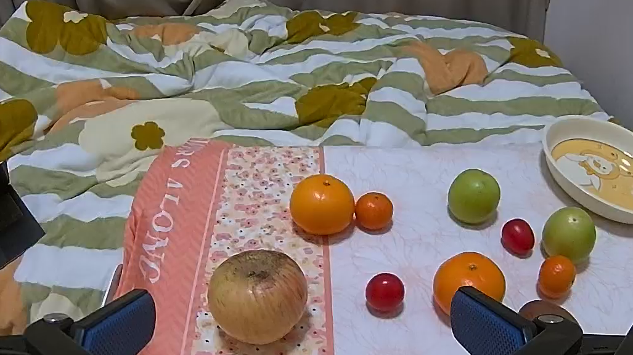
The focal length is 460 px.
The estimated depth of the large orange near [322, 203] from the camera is 0.407 m.
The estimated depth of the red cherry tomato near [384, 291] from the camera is 0.348 m.
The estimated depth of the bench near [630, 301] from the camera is 0.350 m.
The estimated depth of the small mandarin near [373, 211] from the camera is 0.423 m.
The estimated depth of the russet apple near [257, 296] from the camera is 0.305 m.
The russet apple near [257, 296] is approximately 0.071 m in width.
